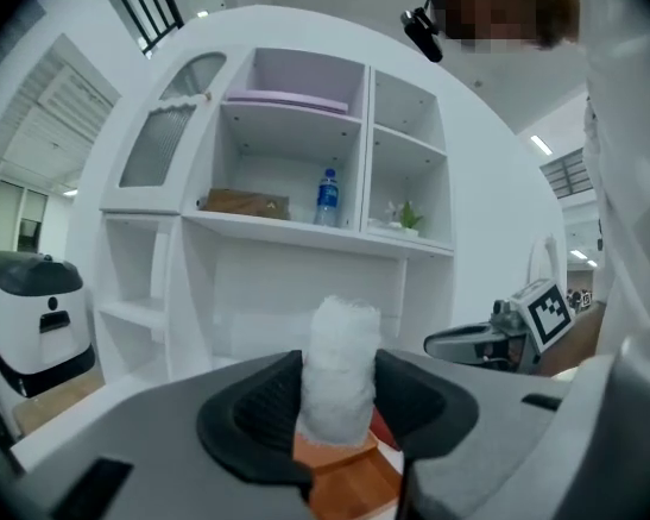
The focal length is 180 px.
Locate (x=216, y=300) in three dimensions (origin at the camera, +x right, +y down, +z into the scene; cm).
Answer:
(-40.2, 14.6, 60.5)

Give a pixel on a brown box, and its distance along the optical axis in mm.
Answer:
(244, 204), 418 mm

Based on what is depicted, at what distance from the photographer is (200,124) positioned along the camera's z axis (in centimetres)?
34.7

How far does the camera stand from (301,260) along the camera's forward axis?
0.65 meters

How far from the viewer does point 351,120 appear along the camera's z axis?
1.375ft

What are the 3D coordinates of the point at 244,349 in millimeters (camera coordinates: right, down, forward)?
(-308, 333, 605)

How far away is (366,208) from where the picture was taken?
40.7 centimetres

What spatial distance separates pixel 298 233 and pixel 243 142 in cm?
43.1

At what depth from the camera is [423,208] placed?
1.897 feet

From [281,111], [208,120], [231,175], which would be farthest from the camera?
[231,175]

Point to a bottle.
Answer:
(327, 196)

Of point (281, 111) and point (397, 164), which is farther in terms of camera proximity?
point (397, 164)

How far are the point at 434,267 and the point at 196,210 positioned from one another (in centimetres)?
70.9

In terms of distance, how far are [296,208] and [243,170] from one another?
0.846 feet

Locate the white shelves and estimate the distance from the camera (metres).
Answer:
(314, 229), 0.387 metres

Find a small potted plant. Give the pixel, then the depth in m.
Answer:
(405, 217), 0.539 m

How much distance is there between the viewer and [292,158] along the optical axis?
637 millimetres

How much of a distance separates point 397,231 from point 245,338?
0.63 meters

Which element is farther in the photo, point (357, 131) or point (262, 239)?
point (262, 239)

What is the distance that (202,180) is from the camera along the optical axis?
1.329 ft

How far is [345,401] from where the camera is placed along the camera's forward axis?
0.08m
